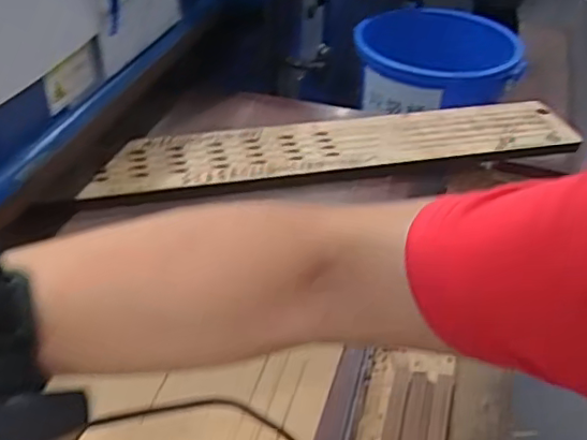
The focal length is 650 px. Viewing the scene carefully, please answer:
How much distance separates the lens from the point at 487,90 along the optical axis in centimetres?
218.4

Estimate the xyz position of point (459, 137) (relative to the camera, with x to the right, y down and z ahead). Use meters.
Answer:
(0.236, -0.117, 0.930)

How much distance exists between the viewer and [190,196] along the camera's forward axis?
0.815 metres

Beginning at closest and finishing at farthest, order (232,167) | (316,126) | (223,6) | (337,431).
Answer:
1. (337,431)
2. (232,167)
3. (316,126)
4. (223,6)

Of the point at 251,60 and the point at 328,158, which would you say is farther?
the point at 251,60

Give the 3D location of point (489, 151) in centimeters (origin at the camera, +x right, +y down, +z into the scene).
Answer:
(27.1, -9.4, 90.6)

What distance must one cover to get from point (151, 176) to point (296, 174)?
0.186 m

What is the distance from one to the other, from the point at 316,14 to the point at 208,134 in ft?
1.725

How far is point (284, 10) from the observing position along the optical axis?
1.199 metres

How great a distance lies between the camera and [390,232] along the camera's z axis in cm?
32.3

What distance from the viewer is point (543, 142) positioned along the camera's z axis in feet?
3.086

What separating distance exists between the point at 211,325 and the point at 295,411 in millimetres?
294

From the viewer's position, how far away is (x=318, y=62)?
117.0 centimetres

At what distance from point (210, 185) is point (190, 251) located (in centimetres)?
51.3

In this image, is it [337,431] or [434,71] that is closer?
[337,431]

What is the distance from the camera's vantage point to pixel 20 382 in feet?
0.922

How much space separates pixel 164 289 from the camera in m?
0.306

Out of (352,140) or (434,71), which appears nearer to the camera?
(352,140)

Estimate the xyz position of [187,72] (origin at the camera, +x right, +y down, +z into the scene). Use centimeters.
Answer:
(-18.0, -25.0, 109.0)

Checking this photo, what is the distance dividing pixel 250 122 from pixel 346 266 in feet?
2.217

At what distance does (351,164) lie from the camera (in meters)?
0.866

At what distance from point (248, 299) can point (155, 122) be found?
32.05 inches

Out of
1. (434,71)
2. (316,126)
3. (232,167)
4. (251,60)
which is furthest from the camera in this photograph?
(434,71)
